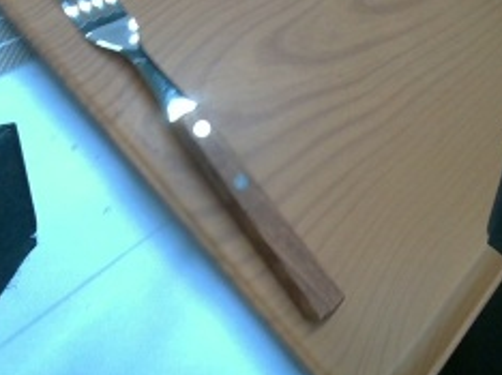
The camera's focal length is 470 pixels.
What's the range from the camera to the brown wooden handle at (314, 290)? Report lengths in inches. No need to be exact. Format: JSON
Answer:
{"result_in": 7}
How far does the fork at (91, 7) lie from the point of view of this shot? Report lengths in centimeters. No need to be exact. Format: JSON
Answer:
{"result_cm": 21}
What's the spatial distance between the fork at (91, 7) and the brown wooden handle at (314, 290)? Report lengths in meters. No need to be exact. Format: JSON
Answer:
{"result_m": 0.16}
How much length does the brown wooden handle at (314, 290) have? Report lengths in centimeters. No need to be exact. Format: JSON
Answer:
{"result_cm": 10}
